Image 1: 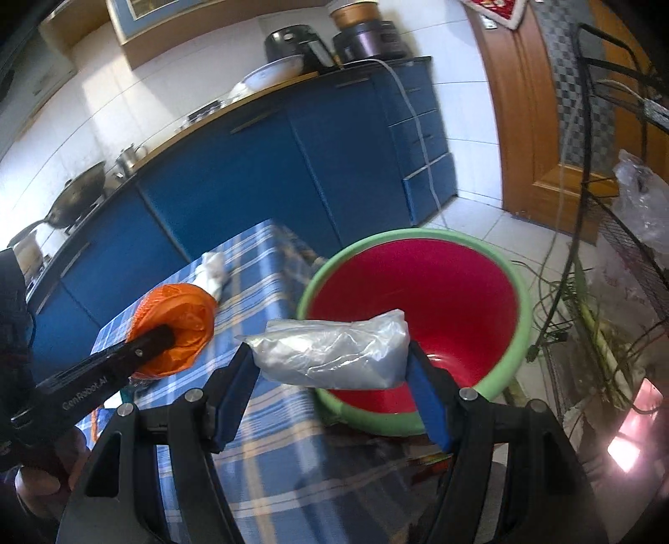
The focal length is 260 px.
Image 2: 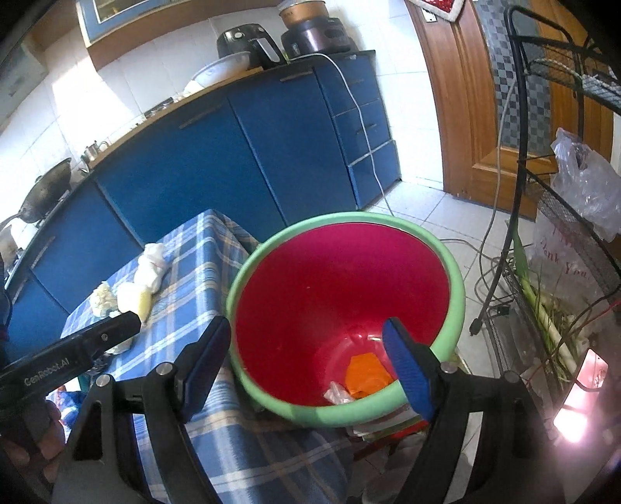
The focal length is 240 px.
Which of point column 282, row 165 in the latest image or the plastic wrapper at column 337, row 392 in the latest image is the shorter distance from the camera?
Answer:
the plastic wrapper at column 337, row 392 in the latest image
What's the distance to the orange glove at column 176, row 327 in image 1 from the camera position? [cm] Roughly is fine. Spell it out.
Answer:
fifteen centimetres
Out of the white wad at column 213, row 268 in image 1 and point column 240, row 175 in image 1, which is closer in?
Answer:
the white wad at column 213, row 268 in image 1
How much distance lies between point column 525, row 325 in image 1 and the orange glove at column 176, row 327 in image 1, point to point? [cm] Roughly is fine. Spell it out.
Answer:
twenty-six centimetres
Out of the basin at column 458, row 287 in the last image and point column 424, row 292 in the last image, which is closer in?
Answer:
the basin at column 458, row 287 in the last image
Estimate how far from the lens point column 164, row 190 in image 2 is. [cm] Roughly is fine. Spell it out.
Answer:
fifty-nine centimetres
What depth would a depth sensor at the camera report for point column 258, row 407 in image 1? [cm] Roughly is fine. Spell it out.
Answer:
eighteen centimetres
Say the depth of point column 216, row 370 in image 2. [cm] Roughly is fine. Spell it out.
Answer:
nine centimetres
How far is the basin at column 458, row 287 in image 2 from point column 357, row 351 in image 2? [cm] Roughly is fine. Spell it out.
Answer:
twenty-nine centimetres
